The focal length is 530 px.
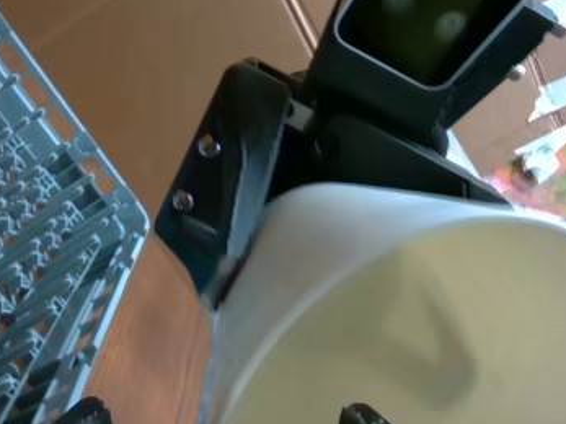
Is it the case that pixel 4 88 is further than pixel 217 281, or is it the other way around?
pixel 4 88

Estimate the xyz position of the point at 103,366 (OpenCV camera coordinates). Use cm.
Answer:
(-23.2, 20.0, 65.8)

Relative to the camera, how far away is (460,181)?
0.184m

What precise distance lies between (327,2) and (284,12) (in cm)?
7.0

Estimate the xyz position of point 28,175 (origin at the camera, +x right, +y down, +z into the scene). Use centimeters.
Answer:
(-33.5, -4.9, 66.9)

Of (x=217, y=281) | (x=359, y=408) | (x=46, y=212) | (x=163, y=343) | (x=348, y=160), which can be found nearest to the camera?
(x=359, y=408)

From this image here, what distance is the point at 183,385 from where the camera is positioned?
0.831 m

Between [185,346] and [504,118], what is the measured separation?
2.350 feet

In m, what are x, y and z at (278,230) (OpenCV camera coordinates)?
(-0.001, 0.005, 0.126)

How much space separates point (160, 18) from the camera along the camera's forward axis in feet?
2.877

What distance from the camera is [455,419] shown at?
141 millimetres

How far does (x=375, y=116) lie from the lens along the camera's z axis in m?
0.191

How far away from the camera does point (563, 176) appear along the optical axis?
1.071 metres

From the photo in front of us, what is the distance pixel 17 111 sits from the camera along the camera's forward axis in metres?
0.696

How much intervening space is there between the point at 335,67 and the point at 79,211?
2.149 ft

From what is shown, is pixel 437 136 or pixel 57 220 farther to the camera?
pixel 57 220

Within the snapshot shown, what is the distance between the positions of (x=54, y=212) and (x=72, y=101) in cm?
34.3

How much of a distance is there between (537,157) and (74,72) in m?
0.868

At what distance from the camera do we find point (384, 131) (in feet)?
0.612

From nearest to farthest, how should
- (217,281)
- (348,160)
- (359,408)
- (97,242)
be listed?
(359,408) → (217,281) → (348,160) → (97,242)

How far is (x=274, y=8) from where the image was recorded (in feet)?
2.902

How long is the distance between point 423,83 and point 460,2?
0.088 feet

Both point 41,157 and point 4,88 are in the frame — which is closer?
point 4,88
